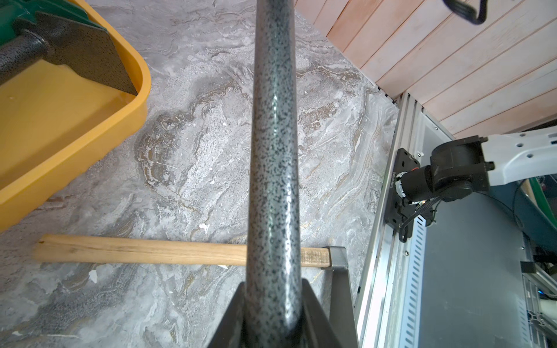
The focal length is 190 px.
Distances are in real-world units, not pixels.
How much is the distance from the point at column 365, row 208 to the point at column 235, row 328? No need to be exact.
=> 37 cm
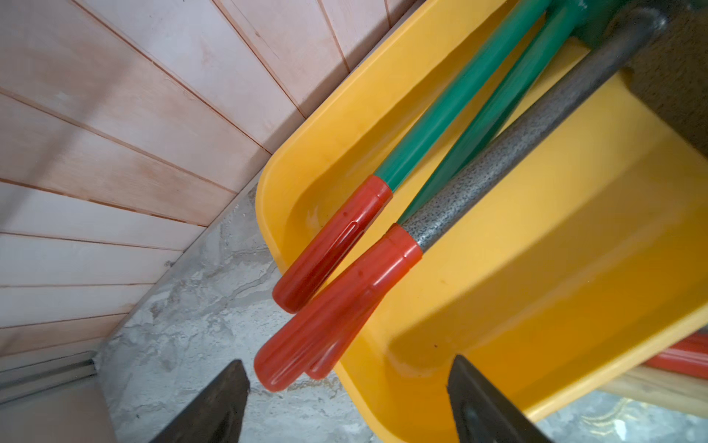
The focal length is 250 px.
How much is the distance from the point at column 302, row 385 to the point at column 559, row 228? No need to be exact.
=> 28 cm
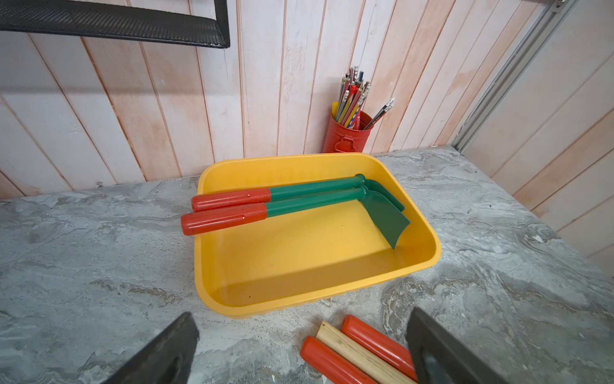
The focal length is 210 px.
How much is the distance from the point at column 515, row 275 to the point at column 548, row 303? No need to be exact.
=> 5 cm
